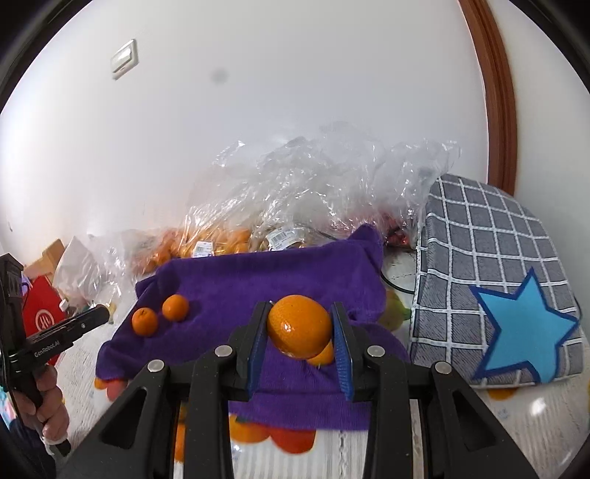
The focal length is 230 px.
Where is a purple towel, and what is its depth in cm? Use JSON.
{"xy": [298, 395], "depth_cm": 15.0}
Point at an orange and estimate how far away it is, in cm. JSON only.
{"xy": [298, 323], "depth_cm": 9.6}
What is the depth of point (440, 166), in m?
0.263
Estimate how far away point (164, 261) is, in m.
0.426
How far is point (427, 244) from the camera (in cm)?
24.8
